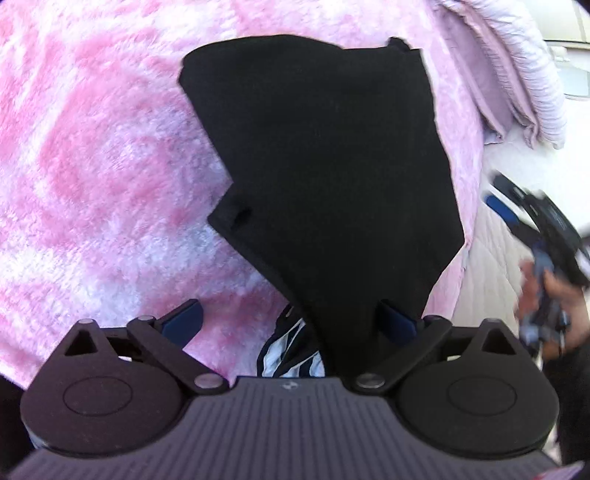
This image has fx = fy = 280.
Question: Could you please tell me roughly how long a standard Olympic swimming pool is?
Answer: A standard Olympic swimming pool is 50 metres long.

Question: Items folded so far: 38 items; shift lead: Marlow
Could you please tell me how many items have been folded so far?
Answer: So far, 38 items have been folded.

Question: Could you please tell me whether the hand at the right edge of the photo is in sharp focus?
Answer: No, the hand and the device it holds look blurry.

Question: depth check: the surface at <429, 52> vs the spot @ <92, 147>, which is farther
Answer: surface at <429, 52>

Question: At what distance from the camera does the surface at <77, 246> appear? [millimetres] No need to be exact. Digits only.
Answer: 99

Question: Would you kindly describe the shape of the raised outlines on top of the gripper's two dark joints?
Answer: Round, like flattened circles

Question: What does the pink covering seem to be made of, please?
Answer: Soft, fluffy plush fabric

